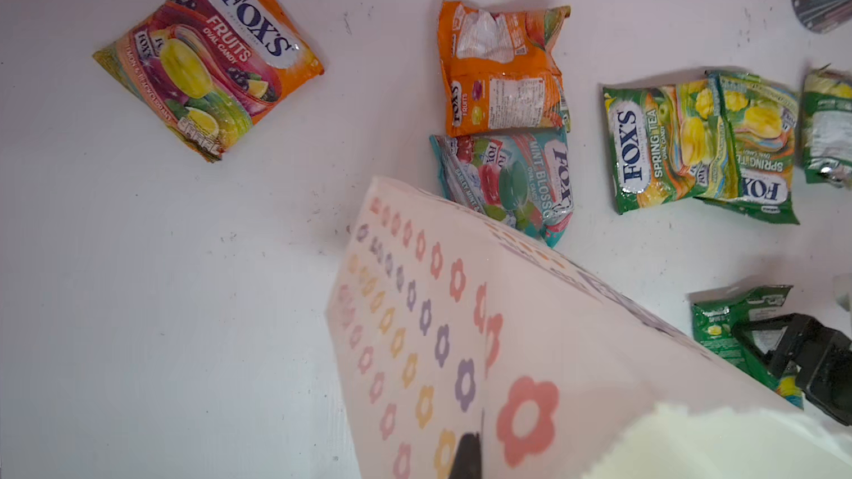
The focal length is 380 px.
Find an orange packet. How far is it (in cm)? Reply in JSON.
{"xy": [498, 68], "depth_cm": 37.8}
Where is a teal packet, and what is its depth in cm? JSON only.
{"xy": [506, 176], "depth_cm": 39.0}
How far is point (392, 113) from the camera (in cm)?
40.1
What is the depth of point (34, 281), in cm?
34.1
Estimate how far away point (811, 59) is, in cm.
50.7
